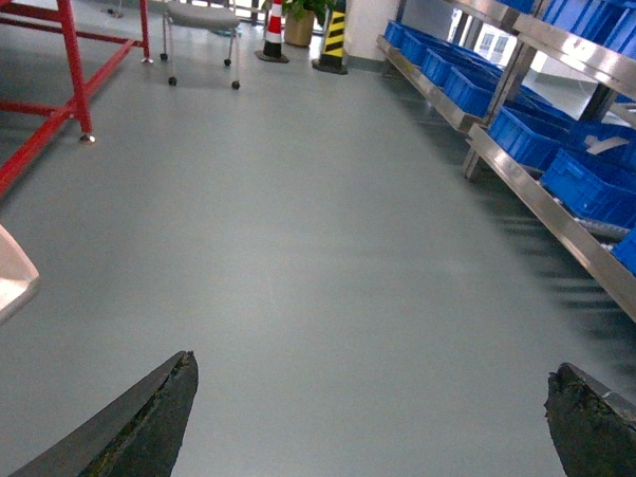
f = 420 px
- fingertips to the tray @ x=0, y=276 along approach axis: 3.7 in
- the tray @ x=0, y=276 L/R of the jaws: left
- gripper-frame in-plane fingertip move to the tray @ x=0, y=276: left 6.6 in, down 1.5 in
